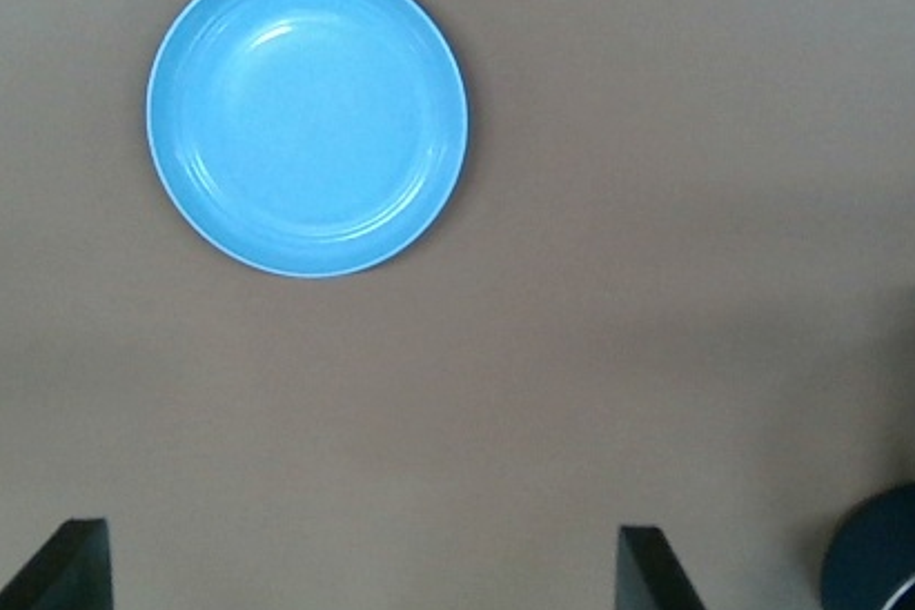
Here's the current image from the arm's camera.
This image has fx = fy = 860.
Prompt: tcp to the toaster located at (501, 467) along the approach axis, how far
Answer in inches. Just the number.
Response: Can't see any toaster.

